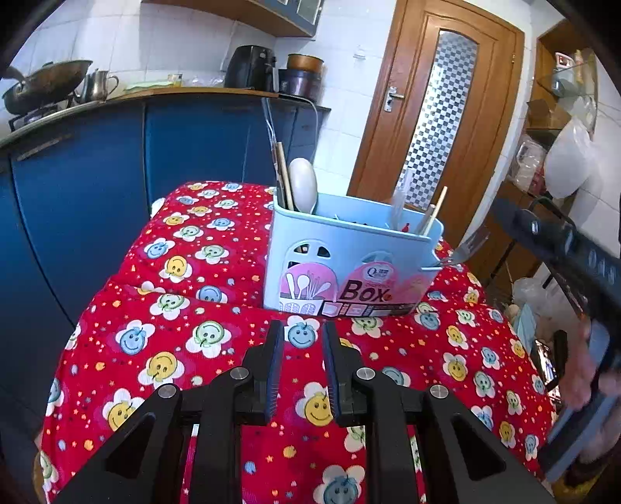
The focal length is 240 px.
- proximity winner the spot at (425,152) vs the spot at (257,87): spot at (257,87)
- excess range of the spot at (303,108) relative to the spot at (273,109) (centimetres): 20.4
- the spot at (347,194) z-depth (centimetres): 160.3
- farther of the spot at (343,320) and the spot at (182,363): spot at (343,320)
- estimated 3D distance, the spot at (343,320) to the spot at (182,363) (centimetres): 16.2
